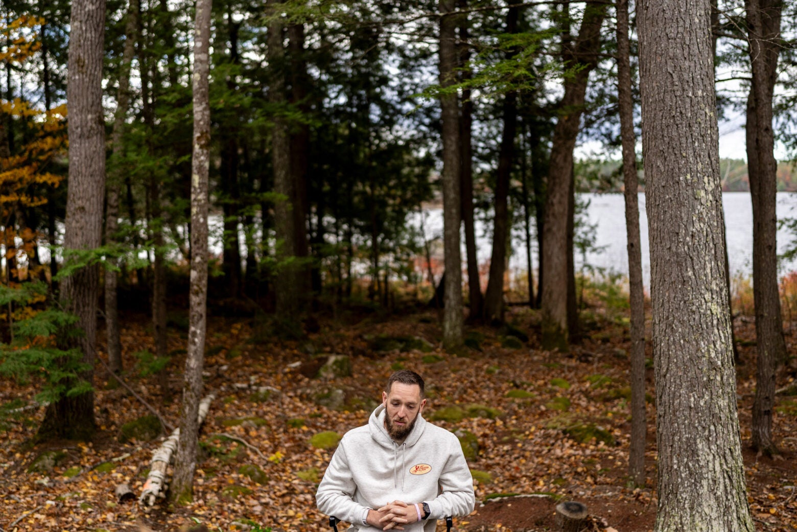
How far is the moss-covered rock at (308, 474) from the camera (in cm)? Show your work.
Edges: (296, 475), (320, 475)
True size ≈ 32.2 cm
Size in pixels = 320 - 296 = 24 px
Focal length ≈ 640 px
Distance from the camera = focal length × true size / size in pixels = 640 × 32.2 / 24 = 858.7 cm
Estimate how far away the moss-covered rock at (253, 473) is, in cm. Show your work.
Edges: (241, 466), (268, 481)
True size ≈ 38.6 cm
Size in pixels = √((268 - 241)² + (481 - 466)²) = 31 px
Distance from the camera = focal length × true size / size in pixels = 640 × 38.6 / 31 = 796.9 cm
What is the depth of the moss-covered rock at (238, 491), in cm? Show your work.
Edges: (223, 489), (251, 493)
True size ≈ 33.9 cm
Size in pixels = √((251 - 223)² + (493 - 489)²) = 28 px
Distance from the camera = focal length × true size / size in pixels = 640 × 33.9 / 28 = 774.9 cm
